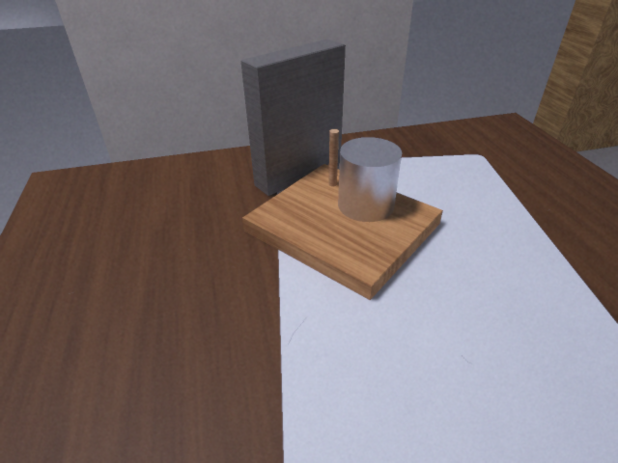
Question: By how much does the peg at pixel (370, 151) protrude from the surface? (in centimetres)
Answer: 5.0

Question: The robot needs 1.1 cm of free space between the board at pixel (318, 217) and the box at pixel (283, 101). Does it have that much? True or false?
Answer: False.

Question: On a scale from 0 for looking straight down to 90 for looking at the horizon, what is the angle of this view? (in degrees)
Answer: 51

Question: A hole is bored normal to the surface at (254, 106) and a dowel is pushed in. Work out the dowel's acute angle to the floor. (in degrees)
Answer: 0

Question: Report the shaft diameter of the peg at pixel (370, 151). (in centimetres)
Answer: 4.6

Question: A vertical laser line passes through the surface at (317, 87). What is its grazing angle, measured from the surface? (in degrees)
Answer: 0

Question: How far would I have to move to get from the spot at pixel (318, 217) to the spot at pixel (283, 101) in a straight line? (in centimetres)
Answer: 9.9

